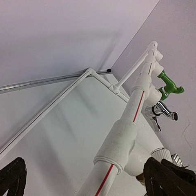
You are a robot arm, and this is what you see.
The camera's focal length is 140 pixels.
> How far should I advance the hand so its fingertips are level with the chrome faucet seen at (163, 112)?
about 15.9 centimeters
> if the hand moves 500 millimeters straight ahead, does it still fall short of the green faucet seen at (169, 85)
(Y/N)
N
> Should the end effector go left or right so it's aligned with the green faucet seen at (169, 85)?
right
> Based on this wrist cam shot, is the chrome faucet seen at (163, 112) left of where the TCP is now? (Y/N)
N
